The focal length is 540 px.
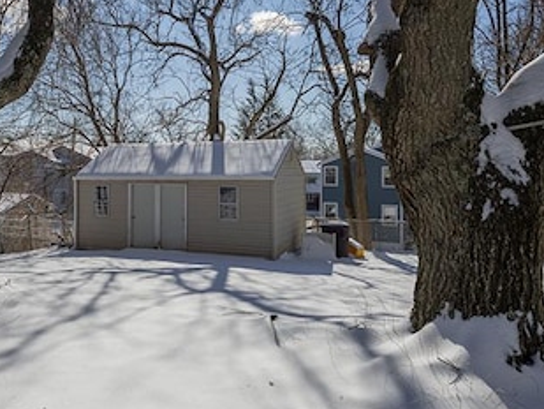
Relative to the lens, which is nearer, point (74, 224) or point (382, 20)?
point (382, 20)

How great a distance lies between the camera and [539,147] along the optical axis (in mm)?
3364

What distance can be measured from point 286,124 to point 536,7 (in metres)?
8.61

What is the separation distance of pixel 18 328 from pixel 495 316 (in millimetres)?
3061

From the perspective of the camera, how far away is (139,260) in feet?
35.4

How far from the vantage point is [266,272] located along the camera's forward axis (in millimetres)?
9560

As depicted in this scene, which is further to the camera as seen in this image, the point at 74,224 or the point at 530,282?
the point at 74,224

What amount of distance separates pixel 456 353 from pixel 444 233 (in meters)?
0.69

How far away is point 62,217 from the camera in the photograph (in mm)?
18674

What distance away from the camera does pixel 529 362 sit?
320cm

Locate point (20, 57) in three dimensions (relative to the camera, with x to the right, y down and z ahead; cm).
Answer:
(-269, -157, 536)

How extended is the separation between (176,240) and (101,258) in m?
2.76

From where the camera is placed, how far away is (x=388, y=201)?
29.8m

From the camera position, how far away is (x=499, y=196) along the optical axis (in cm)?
335

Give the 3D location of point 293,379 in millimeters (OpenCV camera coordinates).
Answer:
(89, 918, 3016)

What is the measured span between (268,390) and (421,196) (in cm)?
152

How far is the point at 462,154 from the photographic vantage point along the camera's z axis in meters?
3.42

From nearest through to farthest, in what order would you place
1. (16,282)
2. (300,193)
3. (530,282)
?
(530,282), (16,282), (300,193)

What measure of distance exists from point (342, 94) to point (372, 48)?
49.4ft

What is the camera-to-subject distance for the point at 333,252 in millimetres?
14007

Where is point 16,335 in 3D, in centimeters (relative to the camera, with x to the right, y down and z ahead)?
(-174, 89, 354)

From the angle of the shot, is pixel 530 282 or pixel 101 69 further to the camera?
pixel 101 69

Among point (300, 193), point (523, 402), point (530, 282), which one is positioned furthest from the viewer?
point (300, 193)
